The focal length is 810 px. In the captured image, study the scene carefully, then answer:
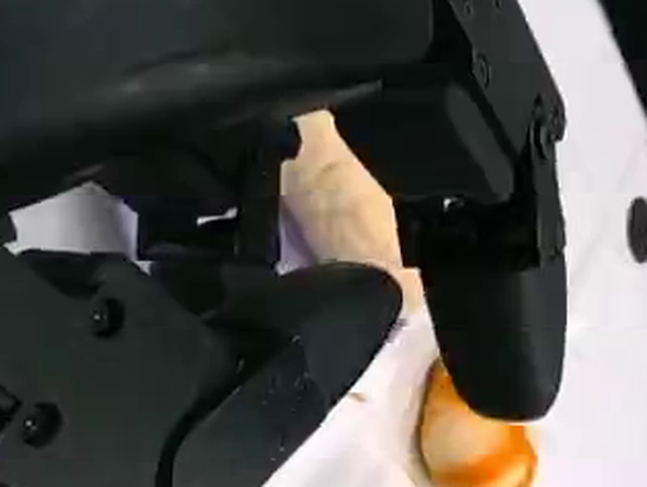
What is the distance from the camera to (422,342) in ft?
1.506

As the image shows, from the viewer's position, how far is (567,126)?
57.9 cm

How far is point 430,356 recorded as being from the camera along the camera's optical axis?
465 millimetres

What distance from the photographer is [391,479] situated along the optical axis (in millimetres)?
438

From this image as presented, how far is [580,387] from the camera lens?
575 millimetres

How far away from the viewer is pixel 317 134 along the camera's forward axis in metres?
0.355

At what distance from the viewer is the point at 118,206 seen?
0.337 metres

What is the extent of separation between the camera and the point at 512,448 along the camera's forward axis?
0.436 metres

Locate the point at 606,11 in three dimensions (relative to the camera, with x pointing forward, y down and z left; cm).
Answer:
(87.4, -26.1, -31.6)

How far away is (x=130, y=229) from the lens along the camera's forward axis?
1.117ft
